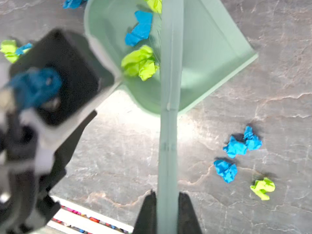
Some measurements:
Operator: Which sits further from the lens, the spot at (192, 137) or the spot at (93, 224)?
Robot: the spot at (93, 224)
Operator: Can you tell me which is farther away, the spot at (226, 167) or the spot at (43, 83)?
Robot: the spot at (226, 167)
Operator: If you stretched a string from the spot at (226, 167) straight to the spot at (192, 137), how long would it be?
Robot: approximately 50 mm
